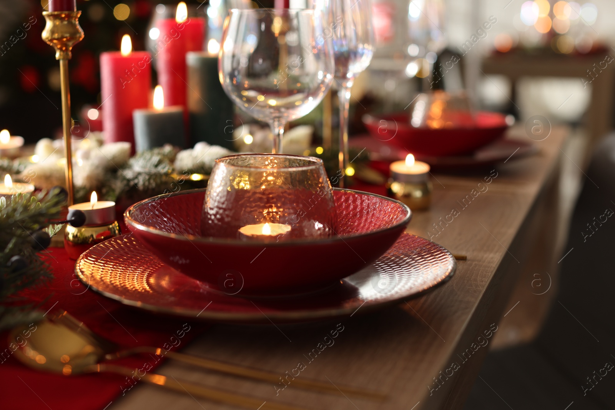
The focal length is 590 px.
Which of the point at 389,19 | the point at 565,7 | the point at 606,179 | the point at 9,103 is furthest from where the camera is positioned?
the point at 565,7

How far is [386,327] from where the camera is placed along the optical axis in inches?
16.0

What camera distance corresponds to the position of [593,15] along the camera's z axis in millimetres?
5637

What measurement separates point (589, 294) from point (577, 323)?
57 mm

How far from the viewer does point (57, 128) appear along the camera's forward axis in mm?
2232

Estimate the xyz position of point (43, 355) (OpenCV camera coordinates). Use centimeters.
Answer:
(-15, 9, 34)

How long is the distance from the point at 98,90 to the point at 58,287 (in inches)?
81.1

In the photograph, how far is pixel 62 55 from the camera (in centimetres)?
58

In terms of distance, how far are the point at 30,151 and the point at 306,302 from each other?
0.85 metres

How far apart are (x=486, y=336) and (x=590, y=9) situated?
606cm

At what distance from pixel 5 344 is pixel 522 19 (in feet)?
20.4

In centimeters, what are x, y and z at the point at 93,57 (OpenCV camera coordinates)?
(-81, -56, 222)

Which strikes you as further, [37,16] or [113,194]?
[37,16]

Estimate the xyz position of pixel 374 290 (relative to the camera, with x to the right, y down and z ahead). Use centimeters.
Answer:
(5, 6, 41)

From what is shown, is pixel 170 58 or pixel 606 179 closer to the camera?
pixel 170 58

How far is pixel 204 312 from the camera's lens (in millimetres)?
353

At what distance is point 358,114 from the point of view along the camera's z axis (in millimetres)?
1303

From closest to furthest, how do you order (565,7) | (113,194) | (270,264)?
1. (270,264)
2. (113,194)
3. (565,7)

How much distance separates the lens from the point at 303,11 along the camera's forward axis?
2.10ft

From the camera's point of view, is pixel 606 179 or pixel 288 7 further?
pixel 606 179

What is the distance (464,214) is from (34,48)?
1924 millimetres

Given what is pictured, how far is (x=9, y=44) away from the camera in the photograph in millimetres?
2080

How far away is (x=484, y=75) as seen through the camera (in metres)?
4.28
